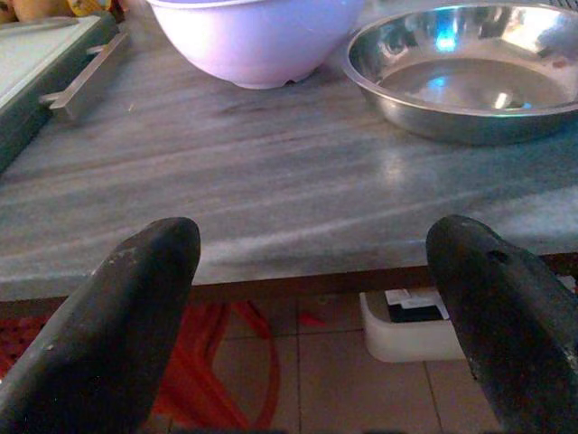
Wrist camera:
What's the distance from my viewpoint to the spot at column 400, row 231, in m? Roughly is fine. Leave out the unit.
0.14

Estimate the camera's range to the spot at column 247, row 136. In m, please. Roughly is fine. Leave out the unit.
0.20

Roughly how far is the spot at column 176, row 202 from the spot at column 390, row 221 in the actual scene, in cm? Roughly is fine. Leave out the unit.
10

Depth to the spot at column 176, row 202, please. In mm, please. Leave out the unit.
172

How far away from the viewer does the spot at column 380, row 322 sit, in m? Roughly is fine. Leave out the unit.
0.65

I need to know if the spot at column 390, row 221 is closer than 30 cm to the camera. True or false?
true

